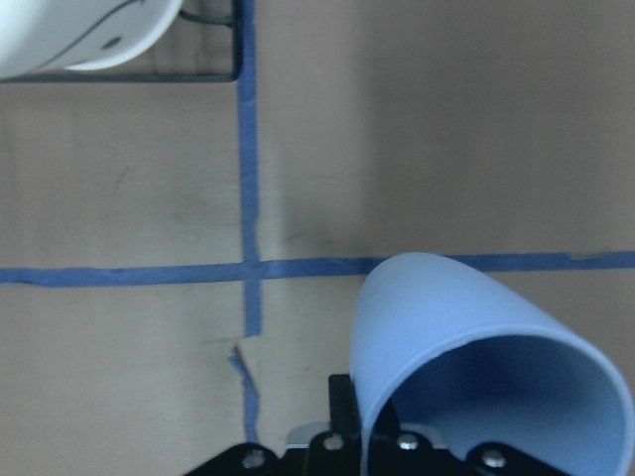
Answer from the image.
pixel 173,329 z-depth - 10.5 in.
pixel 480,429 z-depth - 6.8 in.
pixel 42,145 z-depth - 9.9 in.
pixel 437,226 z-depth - 10.2 in.
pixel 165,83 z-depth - 9.7 in.
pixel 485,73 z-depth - 9.8 in.
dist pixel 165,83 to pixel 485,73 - 6.8 in.
